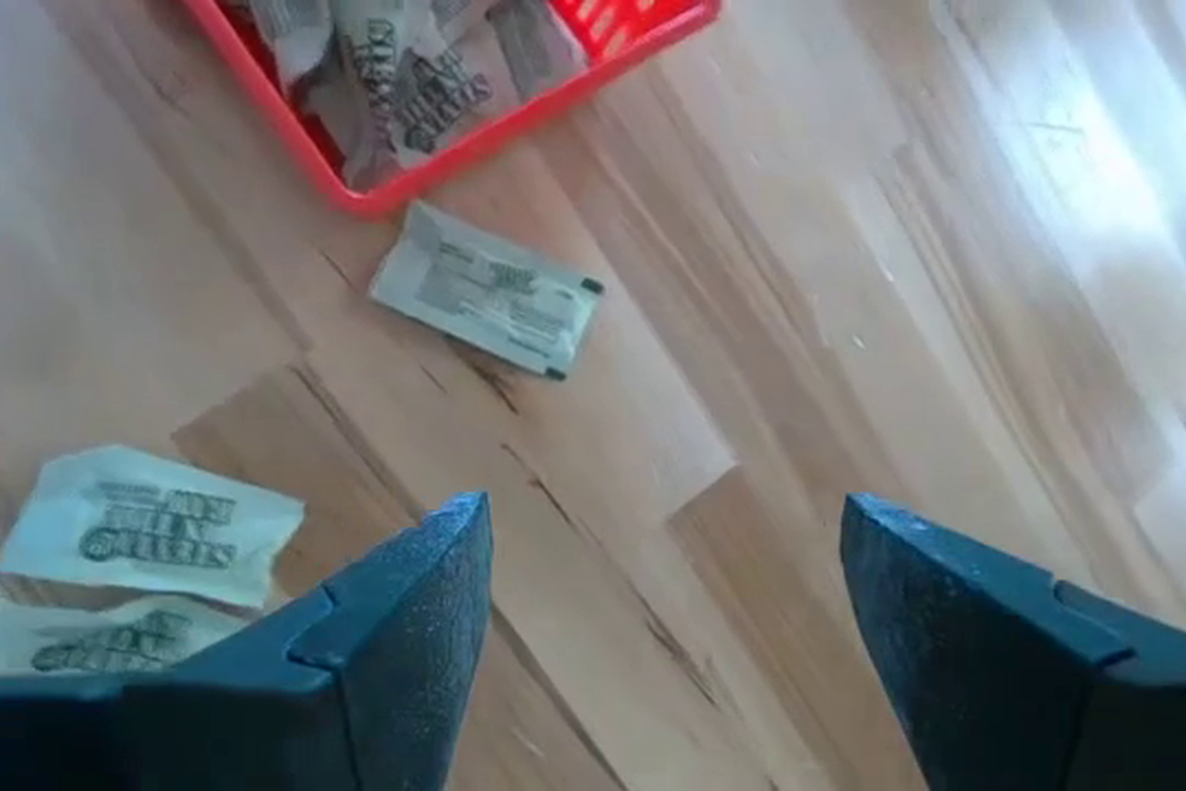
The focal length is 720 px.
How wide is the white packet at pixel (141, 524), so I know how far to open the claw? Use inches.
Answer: 1.3
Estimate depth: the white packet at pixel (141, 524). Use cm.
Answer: 18.1
